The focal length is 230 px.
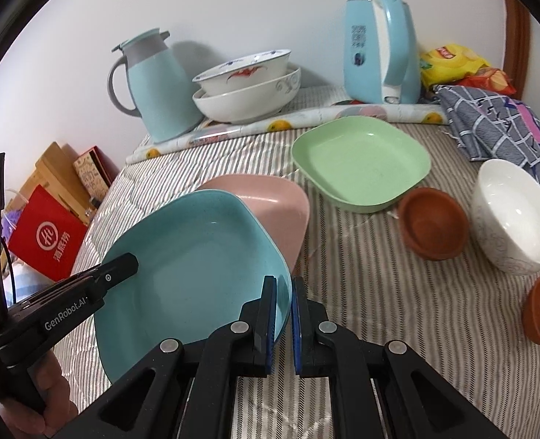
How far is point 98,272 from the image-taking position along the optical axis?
0.126 meters

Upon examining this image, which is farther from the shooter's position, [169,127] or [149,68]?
[169,127]

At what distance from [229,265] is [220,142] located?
26.8 cm

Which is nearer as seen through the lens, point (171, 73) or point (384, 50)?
point (384, 50)

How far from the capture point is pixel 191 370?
6.2cm

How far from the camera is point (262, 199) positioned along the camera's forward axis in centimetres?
24.1

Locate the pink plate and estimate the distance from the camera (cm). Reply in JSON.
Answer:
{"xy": [274, 203], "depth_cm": 23.3}

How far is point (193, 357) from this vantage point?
6.4 centimetres

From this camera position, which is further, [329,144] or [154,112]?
[154,112]

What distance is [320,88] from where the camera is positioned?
419 millimetres

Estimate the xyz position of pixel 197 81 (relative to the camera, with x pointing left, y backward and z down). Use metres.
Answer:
(0.120, -0.305, -0.224)

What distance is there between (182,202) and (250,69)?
0.234m

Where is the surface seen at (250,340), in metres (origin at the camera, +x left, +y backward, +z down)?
(0.008, -0.073, 0.043)

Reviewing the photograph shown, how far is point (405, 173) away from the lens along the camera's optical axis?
22.7 centimetres

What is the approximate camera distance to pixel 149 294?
6.11 inches

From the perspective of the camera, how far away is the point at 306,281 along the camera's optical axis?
188 millimetres

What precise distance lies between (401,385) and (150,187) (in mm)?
392

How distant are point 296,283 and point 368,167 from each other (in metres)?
0.200
